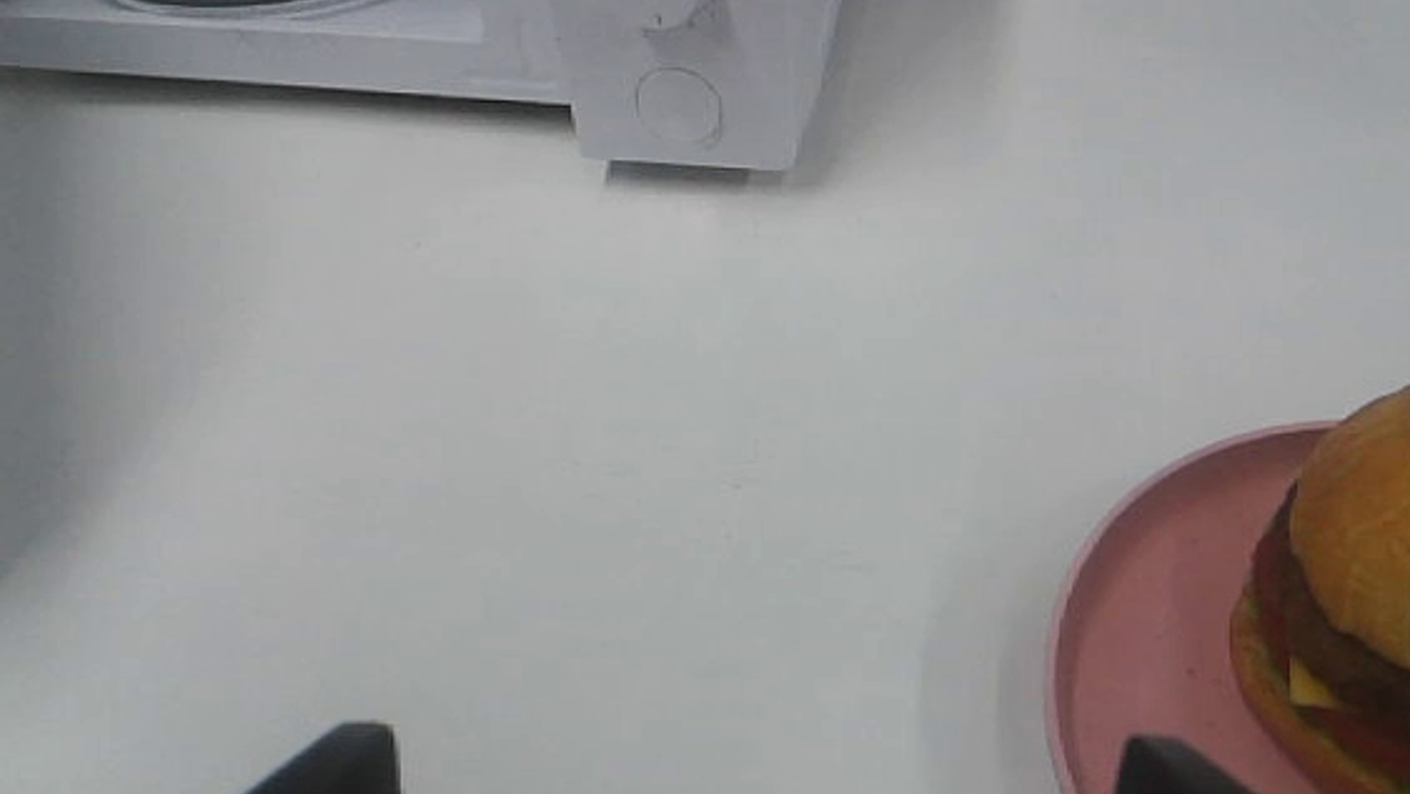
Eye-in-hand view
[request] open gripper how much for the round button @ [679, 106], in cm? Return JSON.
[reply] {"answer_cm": 3.4}
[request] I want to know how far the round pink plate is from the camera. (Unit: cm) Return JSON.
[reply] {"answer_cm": 39.0}
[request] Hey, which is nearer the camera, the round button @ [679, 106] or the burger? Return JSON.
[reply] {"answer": "burger"}
